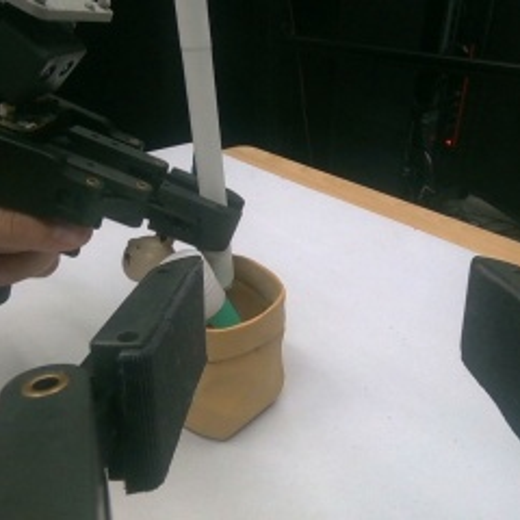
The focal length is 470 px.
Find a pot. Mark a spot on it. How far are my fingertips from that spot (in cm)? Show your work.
Where the fingertips would meet: at (322, 287), depth ≈ 11.2 cm
Pot: at (245, 352), depth ≈ 23.1 cm
Ahead = object depth - fingertip depth = 23.1 - 11.2 = 11.9 cm
Right of the fingertips ≈ -2.8 cm
Down from the fingertips ≈ 3.9 cm
Total distance = √(ahead² + right² + down²) = √(11.9² + (-2.8)² + 3.9²) = 12.8 cm
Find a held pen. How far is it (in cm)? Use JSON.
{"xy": [202, 98], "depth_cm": 20.4}
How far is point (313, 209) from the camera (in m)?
0.533
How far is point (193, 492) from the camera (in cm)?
22.9
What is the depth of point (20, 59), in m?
0.180
